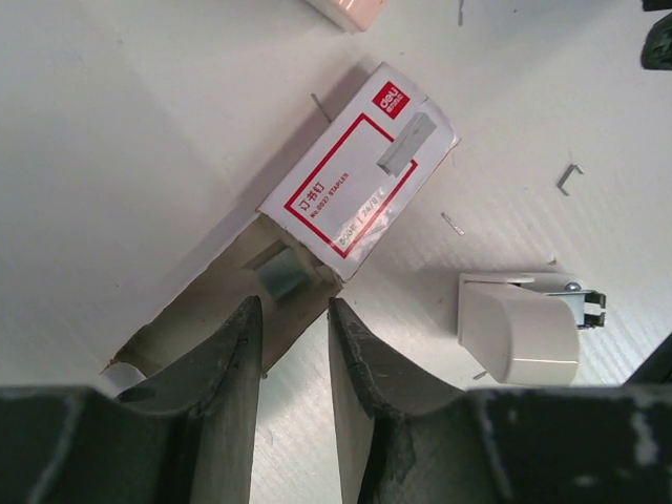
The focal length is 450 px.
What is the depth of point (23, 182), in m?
0.137
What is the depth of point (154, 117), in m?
0.147
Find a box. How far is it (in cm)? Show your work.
Pixel: (301, 247)
Edge pixels: (258, 214), (340, 289)
Size in the image = √((340 − 258)² + (289 − 214)²) = 111 px
Real size ≈ 3.7 cm
Depth = focal length × real size ÷ size in the image = 450 × 3.7 ÷ 111 = 15.0 cm
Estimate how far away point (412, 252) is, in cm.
17.2
